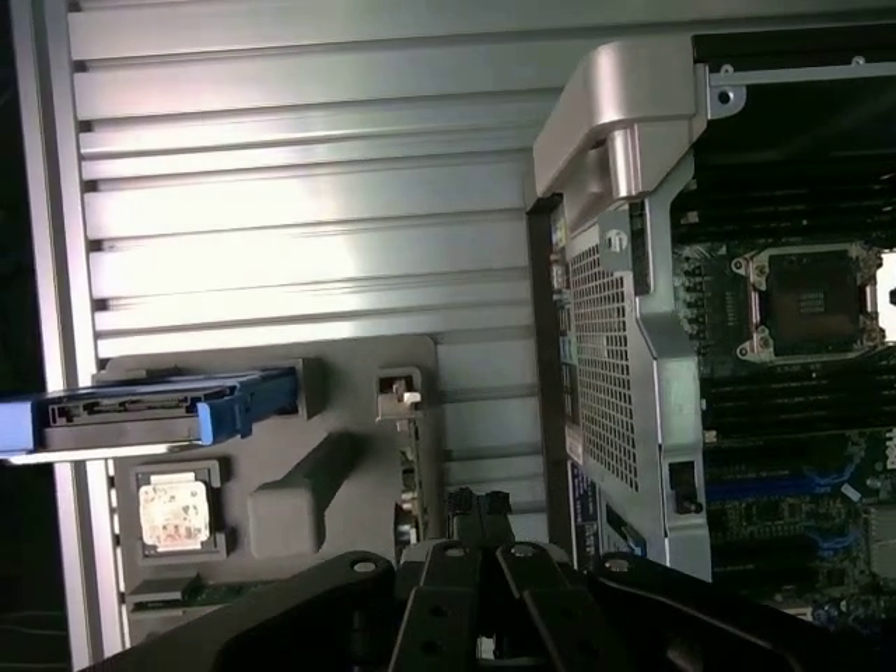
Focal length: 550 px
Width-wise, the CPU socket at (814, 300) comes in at 8cm.
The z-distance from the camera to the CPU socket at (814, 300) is 36cm.
